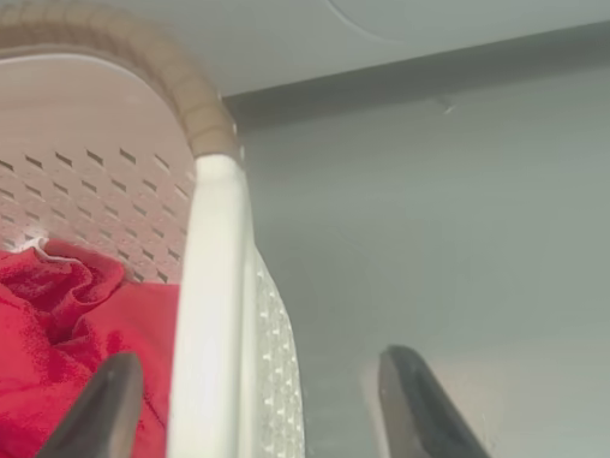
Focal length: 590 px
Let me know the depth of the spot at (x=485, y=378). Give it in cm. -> 21.9 centimeters
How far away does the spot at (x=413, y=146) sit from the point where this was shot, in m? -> 0.261 meters
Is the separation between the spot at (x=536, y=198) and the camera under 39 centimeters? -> yes
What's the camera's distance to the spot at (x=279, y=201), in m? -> 0.271 meters
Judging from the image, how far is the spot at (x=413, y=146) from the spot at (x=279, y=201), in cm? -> 6.2 centimeters
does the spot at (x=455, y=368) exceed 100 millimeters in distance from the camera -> yes
